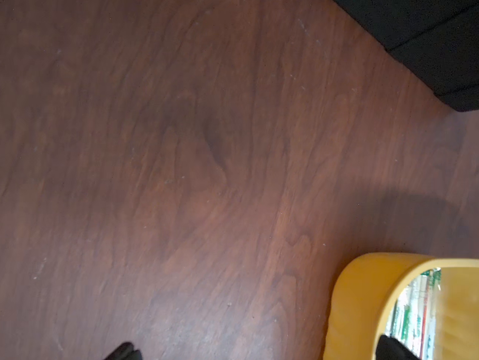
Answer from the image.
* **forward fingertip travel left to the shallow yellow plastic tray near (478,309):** 4 in
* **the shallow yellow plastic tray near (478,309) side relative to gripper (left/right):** right
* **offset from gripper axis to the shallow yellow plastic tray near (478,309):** right 8 in and down 4 in
